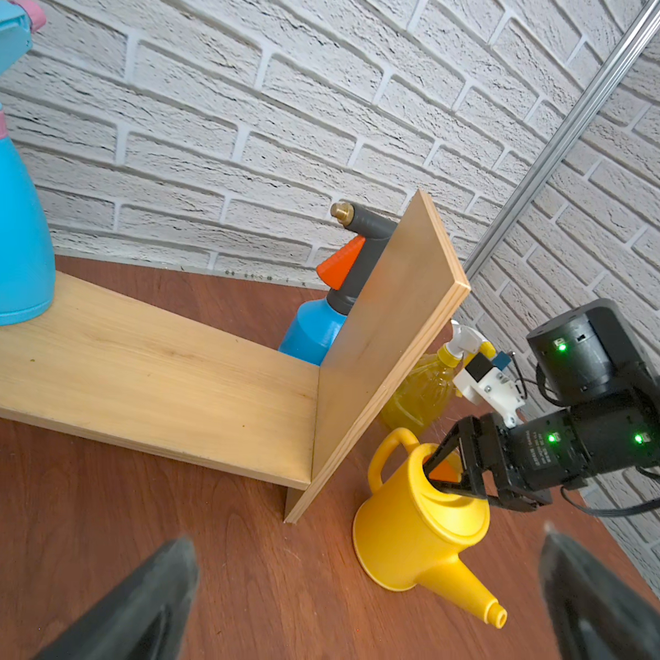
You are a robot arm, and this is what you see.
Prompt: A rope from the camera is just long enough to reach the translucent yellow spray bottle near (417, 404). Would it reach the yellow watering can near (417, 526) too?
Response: Yes.

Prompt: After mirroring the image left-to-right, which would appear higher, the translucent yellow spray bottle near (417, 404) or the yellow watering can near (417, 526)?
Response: The translucent yellow spray bottle.

